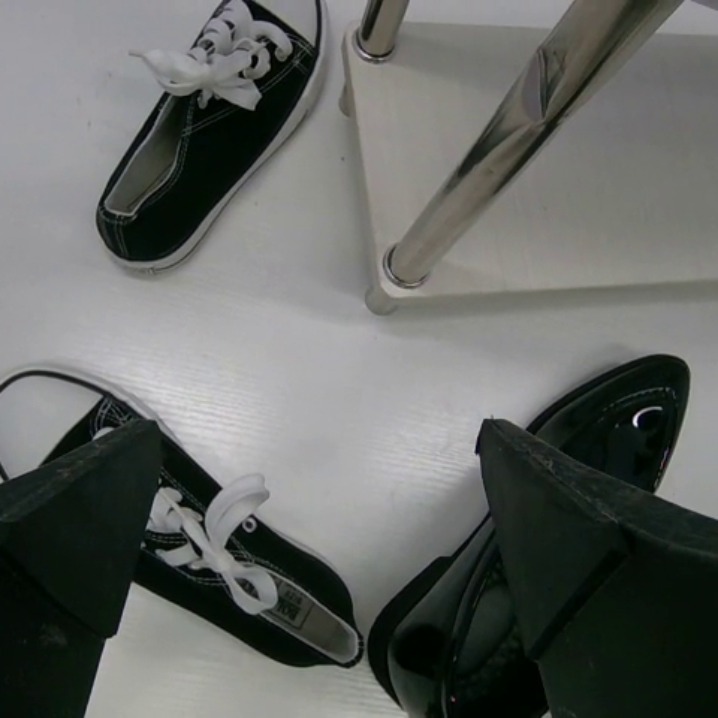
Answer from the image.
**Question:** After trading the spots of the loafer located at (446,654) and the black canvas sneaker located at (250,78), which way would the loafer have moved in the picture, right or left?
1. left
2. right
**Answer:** 1.

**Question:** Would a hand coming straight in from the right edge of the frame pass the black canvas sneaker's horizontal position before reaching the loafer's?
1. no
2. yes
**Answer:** 1.

